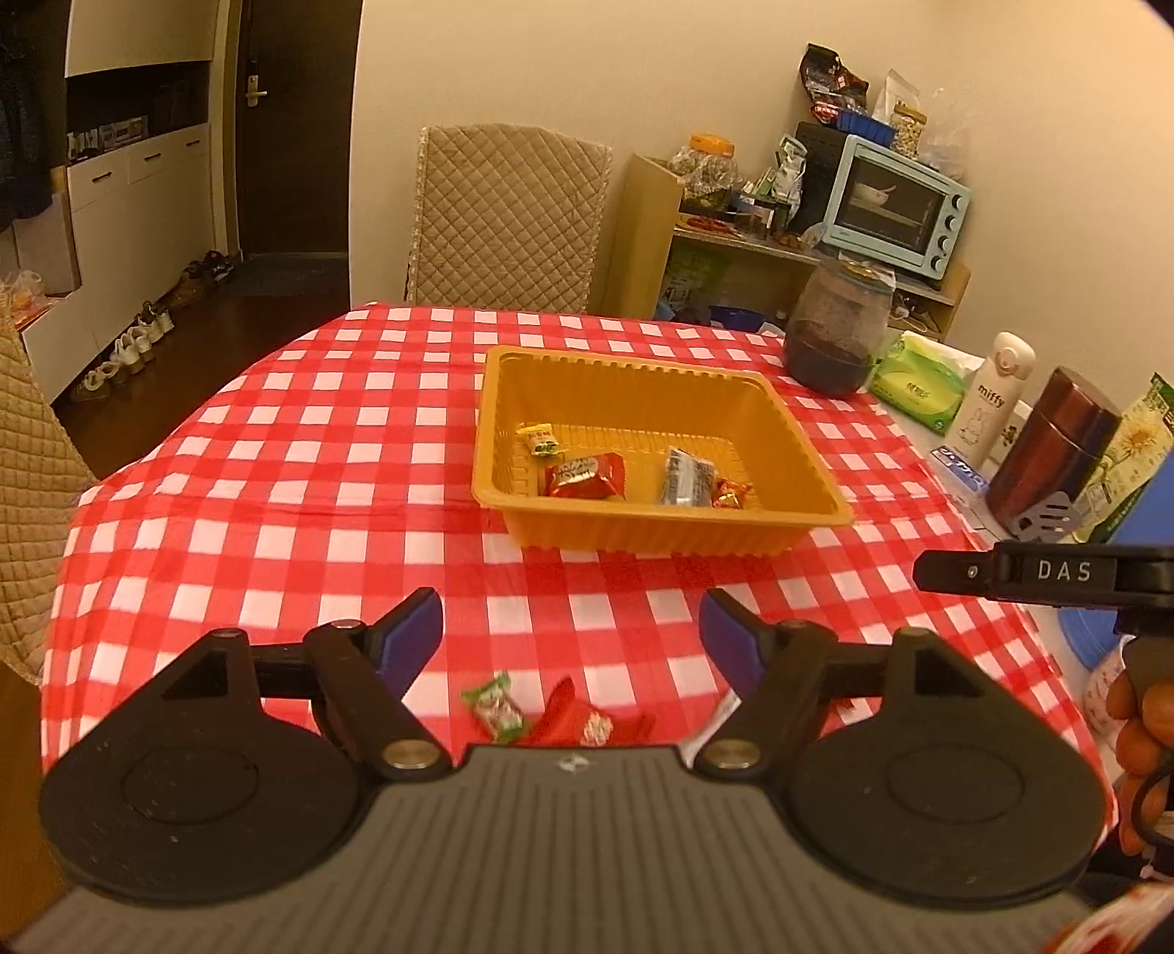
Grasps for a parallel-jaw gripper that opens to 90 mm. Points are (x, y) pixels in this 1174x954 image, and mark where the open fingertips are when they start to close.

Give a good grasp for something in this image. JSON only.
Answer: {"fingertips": [[451, 437], [522, 440]]}

